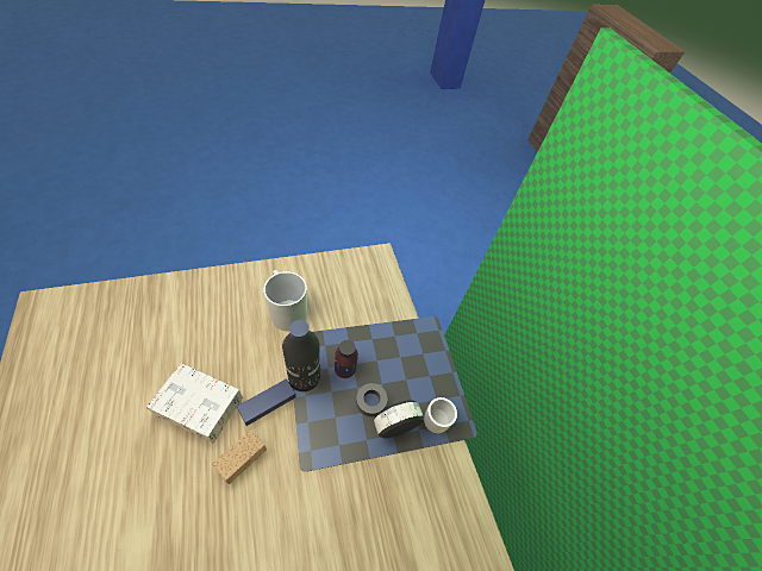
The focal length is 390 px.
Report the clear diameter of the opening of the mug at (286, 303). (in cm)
7.6

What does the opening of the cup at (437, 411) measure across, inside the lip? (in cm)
4.5

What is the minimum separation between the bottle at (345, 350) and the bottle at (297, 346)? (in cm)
2.9

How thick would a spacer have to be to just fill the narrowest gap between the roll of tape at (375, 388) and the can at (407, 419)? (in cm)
1.2

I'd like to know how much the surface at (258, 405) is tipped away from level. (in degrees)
1

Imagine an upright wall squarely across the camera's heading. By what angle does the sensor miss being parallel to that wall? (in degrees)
54

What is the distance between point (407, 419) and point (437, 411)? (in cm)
11.4

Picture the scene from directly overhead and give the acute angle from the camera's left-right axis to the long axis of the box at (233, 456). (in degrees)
47

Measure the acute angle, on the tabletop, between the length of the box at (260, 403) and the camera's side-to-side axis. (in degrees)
35

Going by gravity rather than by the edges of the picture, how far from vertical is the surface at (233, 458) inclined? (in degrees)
90

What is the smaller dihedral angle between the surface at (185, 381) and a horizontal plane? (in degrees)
0

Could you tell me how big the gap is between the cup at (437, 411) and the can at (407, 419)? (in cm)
1.0

